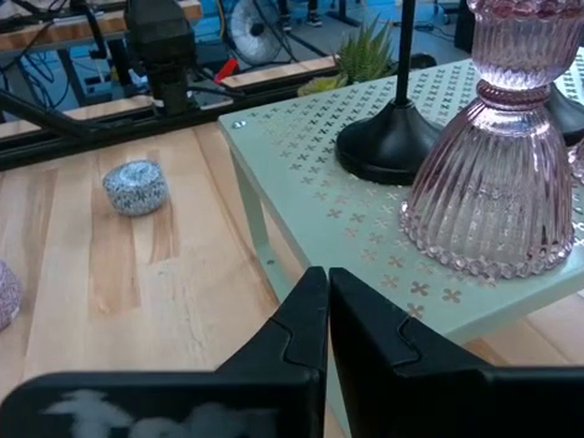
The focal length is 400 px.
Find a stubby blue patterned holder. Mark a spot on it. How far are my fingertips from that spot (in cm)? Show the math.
Where the fingertips would meet: at (336, 289), depth ≈ 10.9 cm
Stubby blue patterned holder: at (134, 183), depth ≈ 41.5 cm
Ahead = object depth - fingertip depth = 41.5 - 10.9 = 30.6 cm
Right of the fingertips ≈ -17.9 cm
Down from the fingertips ≈ -5.7 cm
Distance = √(ahead² + right² + down²) = √(30.6² + (-17.9)² + (-5.7)²) = 35.9 cm
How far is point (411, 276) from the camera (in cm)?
15.5
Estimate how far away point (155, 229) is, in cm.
41.6
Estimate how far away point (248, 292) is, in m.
0.337
